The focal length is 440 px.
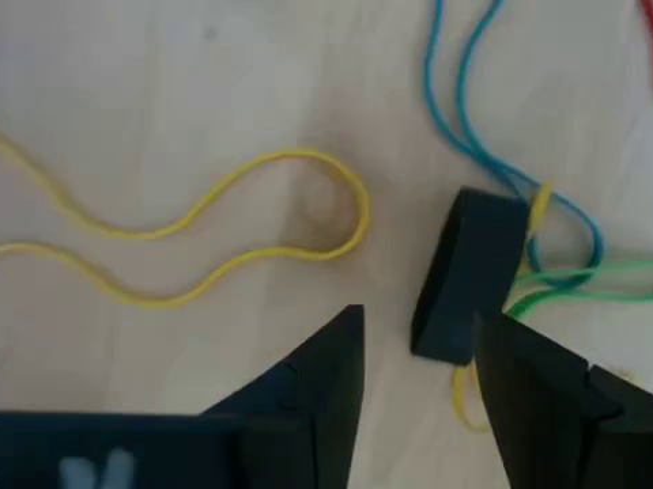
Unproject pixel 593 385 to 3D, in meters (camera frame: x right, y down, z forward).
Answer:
(0.040, 0.021, 0.062)

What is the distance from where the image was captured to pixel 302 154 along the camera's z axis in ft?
0.466

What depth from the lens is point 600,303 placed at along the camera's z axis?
5.99 inches

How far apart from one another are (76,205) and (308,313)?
83 millimetres

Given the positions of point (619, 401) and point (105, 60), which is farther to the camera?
point (105, 60)

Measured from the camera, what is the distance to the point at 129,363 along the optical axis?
0.161 m

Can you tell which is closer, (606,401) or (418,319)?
(606,401)

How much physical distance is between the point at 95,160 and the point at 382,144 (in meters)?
0.091

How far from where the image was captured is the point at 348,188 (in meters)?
0.145

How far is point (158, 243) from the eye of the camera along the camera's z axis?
0.151 m

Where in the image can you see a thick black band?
(468, 288)

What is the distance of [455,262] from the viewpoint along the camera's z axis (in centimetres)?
13.4

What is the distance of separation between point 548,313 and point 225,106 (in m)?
0.132

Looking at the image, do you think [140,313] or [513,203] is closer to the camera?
[513,203]

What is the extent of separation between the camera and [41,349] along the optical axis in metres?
0.161

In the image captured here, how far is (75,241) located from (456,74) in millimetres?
135

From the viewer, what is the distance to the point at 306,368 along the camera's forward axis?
7.2cm

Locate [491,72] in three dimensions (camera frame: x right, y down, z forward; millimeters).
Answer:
(52, -55, 135)
